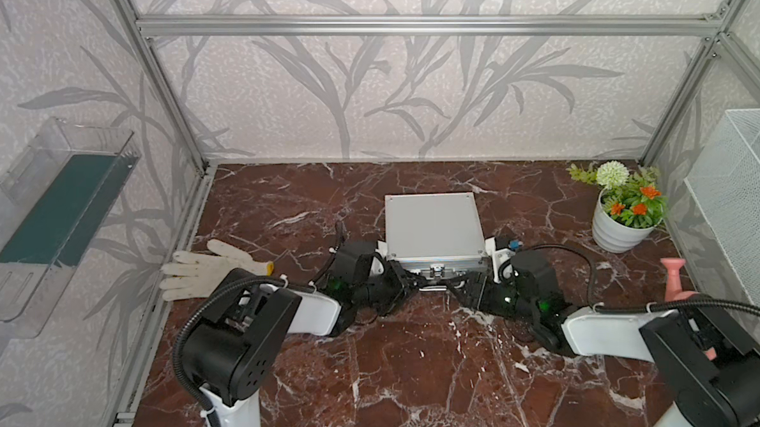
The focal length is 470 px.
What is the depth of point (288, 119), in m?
1.17
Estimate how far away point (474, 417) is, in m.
0.83
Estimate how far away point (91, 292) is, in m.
0.86
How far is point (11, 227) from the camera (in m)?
0.69
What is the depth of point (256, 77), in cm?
107.8
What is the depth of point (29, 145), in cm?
71.2
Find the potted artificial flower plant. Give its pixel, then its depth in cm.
(629, 205), 94.6 cm
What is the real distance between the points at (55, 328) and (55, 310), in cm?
21.5
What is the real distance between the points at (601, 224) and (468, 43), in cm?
48.3
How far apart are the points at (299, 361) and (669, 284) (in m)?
0.73
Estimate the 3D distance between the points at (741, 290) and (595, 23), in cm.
57.0
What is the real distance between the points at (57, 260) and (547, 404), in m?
0.80
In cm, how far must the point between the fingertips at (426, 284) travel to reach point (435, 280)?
3.8
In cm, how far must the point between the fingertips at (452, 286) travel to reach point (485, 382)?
18.6
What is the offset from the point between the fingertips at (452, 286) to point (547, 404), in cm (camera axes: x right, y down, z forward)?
16.3, 20.1, -7.6
